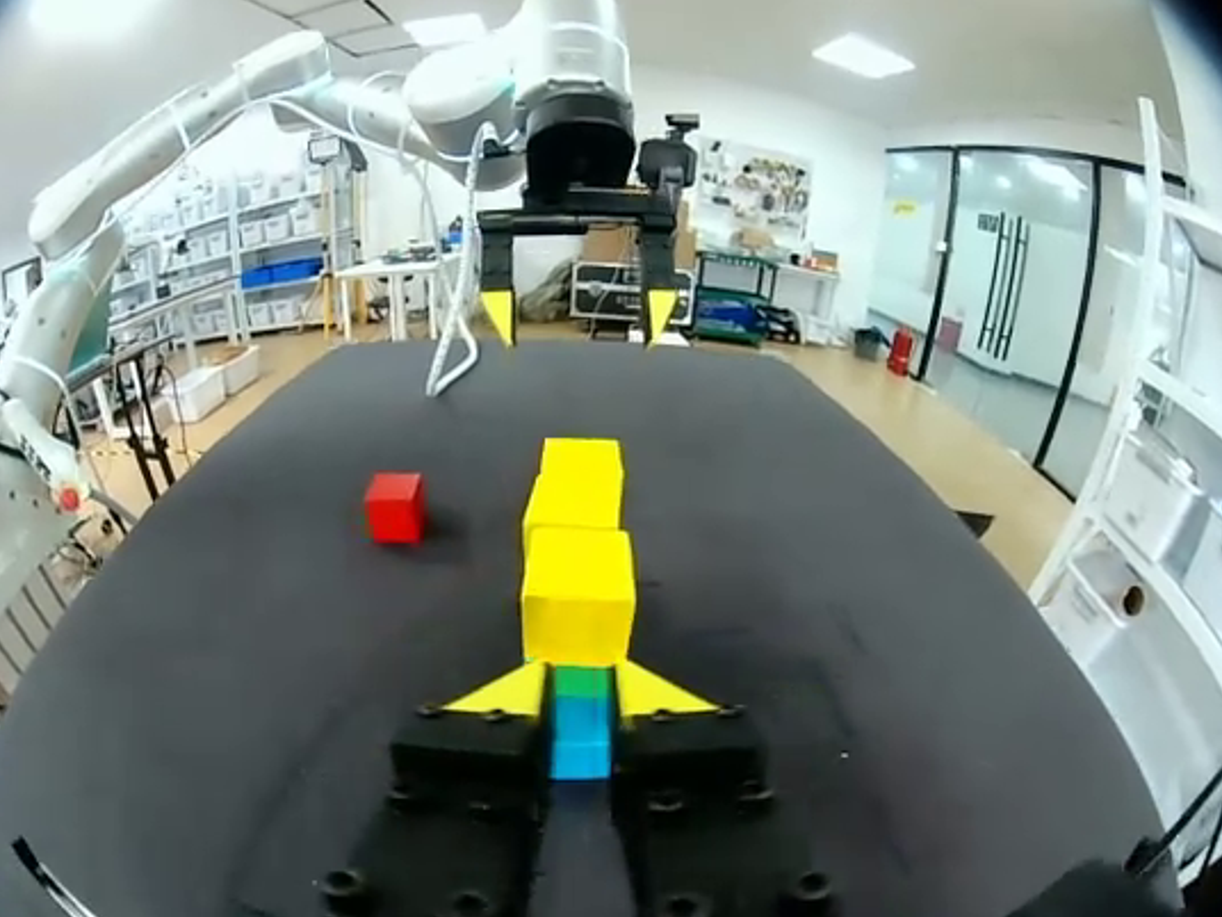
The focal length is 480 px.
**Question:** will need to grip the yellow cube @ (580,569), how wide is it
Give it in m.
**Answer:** 0.028 m.

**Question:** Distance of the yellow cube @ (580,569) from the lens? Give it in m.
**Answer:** 0.125 m.

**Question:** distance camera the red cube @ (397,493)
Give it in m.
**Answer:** 0.263 m.

